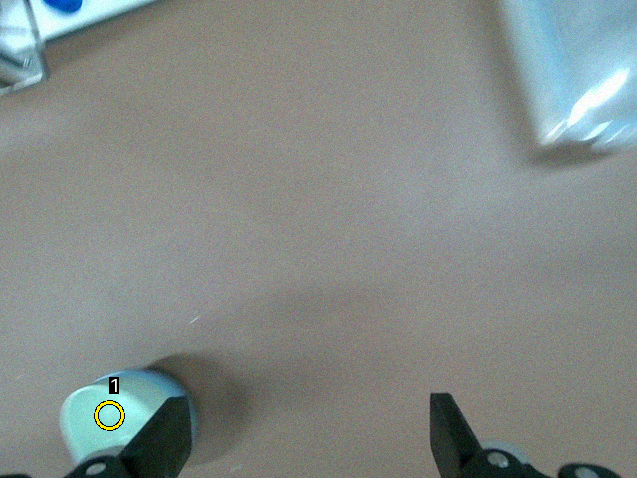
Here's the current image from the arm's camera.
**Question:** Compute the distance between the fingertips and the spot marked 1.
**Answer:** 15.0 inches

